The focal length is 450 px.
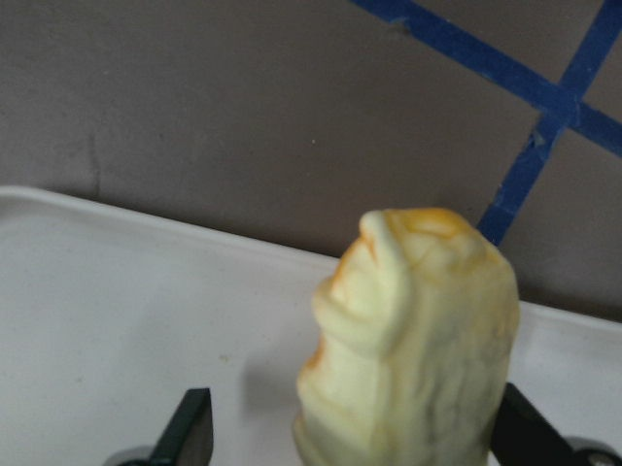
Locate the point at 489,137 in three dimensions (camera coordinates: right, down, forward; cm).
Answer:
(5.9, -3.2, 15.2)

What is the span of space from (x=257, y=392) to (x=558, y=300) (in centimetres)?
10.9

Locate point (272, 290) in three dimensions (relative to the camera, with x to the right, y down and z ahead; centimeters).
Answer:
(-1.4, 1.9, 15.2)

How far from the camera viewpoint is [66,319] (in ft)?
0.50

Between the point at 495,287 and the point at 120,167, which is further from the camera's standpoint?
the point at 120,167

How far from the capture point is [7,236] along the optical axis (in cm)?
15.0

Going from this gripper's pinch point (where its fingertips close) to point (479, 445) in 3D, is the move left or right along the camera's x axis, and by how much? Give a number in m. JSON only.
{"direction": "right", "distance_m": 0.034}

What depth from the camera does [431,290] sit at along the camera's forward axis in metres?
0.11

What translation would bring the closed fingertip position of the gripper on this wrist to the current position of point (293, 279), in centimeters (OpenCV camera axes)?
(-1.8, -4.2, -0.8)

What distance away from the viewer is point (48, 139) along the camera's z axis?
149 mm

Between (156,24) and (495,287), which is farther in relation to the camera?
(156,24)

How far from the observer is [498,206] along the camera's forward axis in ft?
0.51

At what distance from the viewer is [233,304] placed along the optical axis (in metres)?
0.15

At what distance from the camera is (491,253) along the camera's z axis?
12.5cm

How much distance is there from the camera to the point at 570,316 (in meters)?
0.15

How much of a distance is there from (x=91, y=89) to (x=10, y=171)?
0.127 feet

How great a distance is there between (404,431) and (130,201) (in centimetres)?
11.0

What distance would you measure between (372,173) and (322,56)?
0.137 ft

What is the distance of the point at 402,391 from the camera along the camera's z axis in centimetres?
11.3

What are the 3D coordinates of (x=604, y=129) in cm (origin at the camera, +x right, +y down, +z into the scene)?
(9.9, -3.5, 15.3)

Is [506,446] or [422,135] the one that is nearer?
[506,446]

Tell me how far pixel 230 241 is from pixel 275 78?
56 mm

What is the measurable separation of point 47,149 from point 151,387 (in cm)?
8.7

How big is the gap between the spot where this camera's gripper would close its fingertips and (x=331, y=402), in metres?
0.04
